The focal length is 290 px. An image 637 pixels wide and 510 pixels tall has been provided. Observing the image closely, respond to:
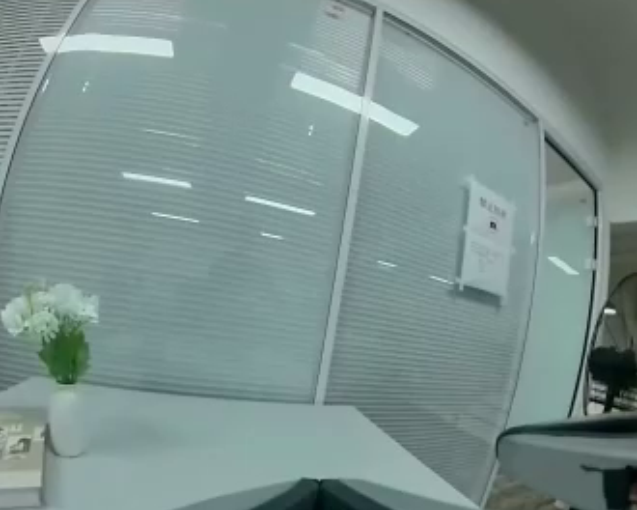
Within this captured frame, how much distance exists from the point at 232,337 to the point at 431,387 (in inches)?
31.52

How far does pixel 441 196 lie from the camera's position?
45.08 inches

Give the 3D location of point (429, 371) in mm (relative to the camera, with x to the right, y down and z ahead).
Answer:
(444, 442, 1037)

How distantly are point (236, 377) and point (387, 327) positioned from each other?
1.772ft

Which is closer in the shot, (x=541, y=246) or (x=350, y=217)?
(x=350, y=217)

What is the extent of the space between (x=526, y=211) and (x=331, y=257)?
3.713 feet

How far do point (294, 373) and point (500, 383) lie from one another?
107.5 cm

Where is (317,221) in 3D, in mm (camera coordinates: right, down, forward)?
(-3, -107, 938)

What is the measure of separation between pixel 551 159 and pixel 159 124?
203.6 centimetres

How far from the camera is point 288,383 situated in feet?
2.736

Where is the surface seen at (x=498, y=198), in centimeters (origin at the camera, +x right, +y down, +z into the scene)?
(83.0, -30.2, 127.9)

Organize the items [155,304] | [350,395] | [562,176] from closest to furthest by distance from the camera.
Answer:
1. [155,304]
2. [350,395]
3. [562,176]

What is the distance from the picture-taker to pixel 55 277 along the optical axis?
0.654 metres

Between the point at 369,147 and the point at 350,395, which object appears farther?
the point at 369,147

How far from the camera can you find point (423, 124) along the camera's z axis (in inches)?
45.73

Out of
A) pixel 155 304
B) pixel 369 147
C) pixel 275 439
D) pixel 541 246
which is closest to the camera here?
pixel 275 439

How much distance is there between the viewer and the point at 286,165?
92.9 centimetres

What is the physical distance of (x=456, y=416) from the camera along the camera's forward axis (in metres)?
1.074

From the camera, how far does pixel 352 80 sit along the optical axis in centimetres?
106.3

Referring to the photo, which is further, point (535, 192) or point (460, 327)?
point (535, 192)

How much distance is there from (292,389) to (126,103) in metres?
1.019

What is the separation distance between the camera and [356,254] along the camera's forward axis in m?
0.975

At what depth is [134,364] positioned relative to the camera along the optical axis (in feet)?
2.278
